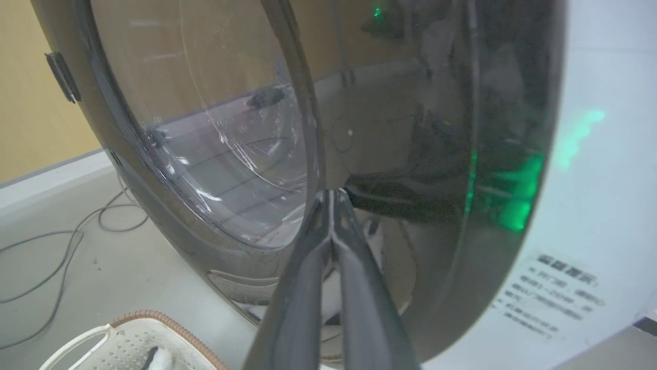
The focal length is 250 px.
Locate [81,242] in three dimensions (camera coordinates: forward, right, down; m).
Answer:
(0.647, -0.658, 0.155)

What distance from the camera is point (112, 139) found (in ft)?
0.957

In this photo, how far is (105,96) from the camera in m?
0.272

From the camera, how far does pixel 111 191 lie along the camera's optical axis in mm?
810

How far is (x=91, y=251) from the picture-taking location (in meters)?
0.627

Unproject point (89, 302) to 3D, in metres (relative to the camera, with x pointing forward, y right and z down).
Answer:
(0.529, -0.525, 0.260)

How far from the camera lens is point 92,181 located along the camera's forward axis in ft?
2.773

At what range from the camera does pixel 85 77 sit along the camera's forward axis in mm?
257

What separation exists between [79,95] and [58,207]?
740 millimetres

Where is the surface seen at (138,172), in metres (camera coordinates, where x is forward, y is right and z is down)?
(0.304, -0.232, -0.014)

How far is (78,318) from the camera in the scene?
0.500 m

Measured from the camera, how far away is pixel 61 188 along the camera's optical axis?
2.642ft

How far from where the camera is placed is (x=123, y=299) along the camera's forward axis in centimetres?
54.3

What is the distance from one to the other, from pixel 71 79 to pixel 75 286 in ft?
1.796
